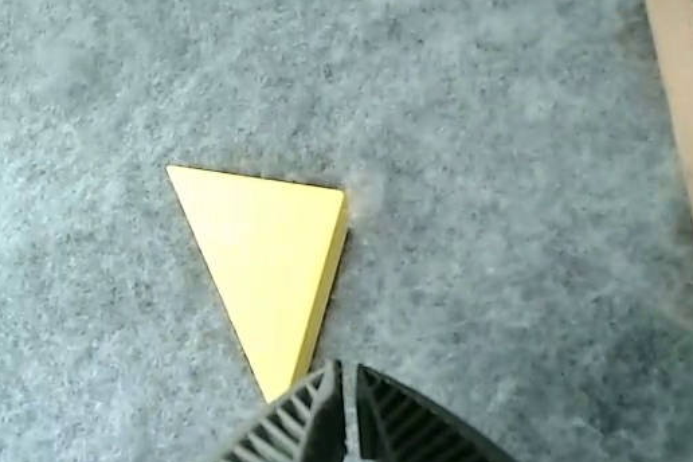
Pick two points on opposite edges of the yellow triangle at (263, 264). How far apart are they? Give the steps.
Physical span ≈ 4.4 cm
Endpoints: (216, 285), (348, 228)
Span in the image = √((348 - 216)² + (285 - 228)²) = 144 px
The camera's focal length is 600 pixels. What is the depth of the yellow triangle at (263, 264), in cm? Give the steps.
Distance from the camera = focal length × physical span / span in the image = 600 × 4.4 / 144 = 18.3 cm
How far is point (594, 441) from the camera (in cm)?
14.0
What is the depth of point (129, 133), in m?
0.220
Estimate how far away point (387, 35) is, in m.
0.185
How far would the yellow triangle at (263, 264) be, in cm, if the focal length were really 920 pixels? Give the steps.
Distance from the camera = focal length × physical span / span in the image = 920 × 4.4 / 144 = 28.1 cm
